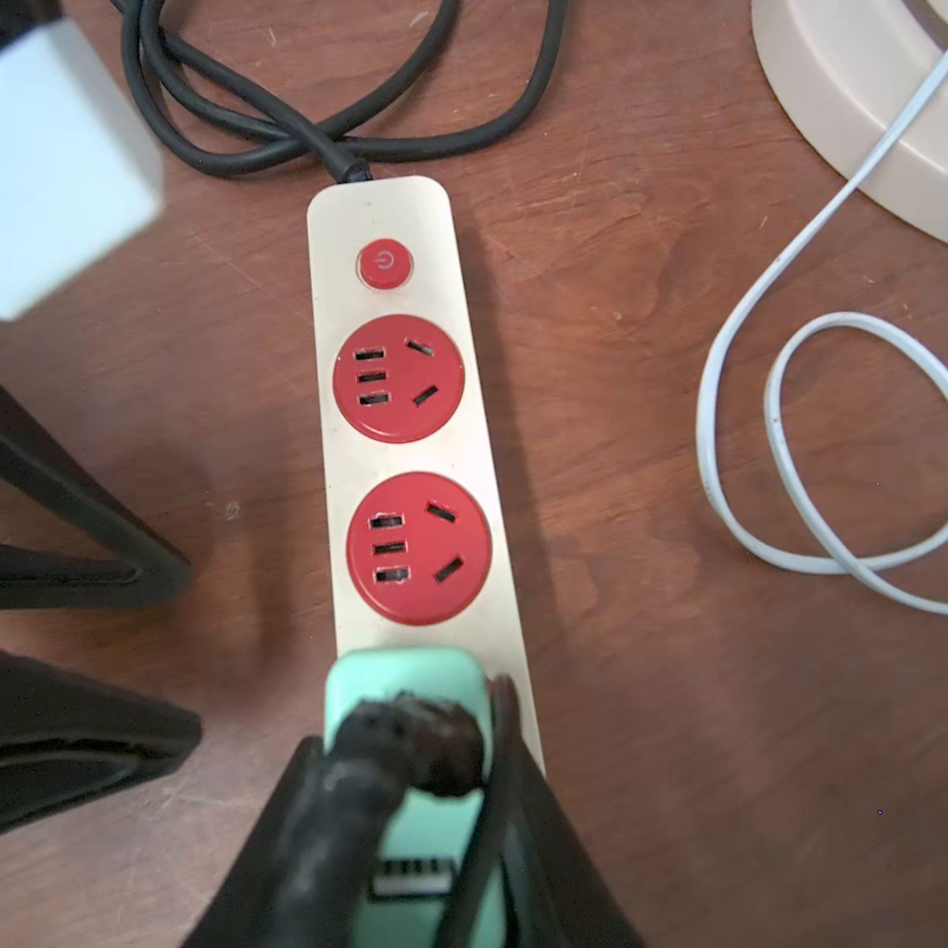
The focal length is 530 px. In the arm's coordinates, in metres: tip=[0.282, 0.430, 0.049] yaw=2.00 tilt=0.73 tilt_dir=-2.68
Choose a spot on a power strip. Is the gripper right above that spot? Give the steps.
Power strip: at (415, 460)
Where the gripper would land: (418, 770)
Offset right in the picture ~ -0.002 m
Offset up in the picture ~ 0.063 m
Picture right, in the arm's axes = (cos(yaw), sin(yaw)) = (cos(2.00), sin(2.00)) = (-0.416, 0.909)
Picture up, in the arm's axes = (-sin(yaw), cos(yaw)) = (-0.909, -0.416)
Move = offset right * picture right + offset up * picture up = -0.002 * (-0.416, 0.909) + 0.063 * (-0.909, -0.416) = (-0.056, -0.028) m
Goal = tip + move = (0.282, 0.430) + (-0.056, -0.028) = (0.226, 0.402) m
Length of the move = sqrt((-0.056)**2 + (-0.028)**2) = 0.063 m
Lined up (within 0.02 m)? 0.063 >= 0.02, so no
